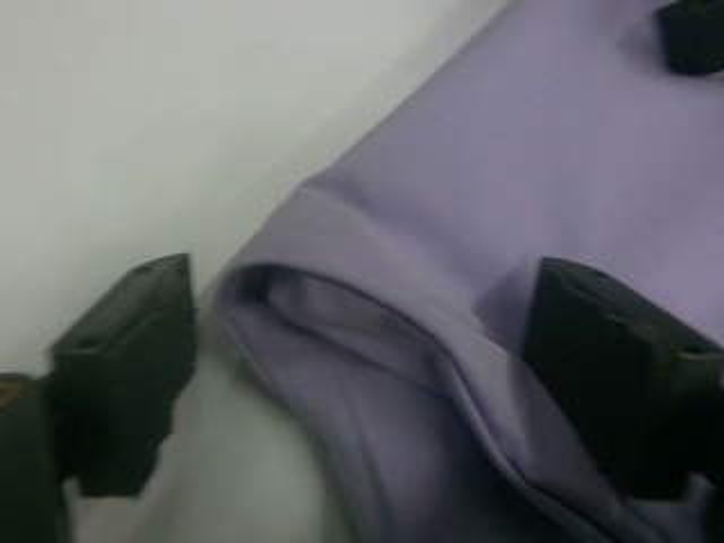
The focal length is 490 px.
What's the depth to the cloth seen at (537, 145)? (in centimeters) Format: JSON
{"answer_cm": 12.3}
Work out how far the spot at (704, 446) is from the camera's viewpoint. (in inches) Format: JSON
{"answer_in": 2.7}
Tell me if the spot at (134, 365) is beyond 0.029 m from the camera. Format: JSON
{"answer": true}
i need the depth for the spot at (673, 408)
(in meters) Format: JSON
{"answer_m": 0.069}
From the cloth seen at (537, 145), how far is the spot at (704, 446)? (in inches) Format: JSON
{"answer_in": 3.0}
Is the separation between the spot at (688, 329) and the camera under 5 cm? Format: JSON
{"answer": false}
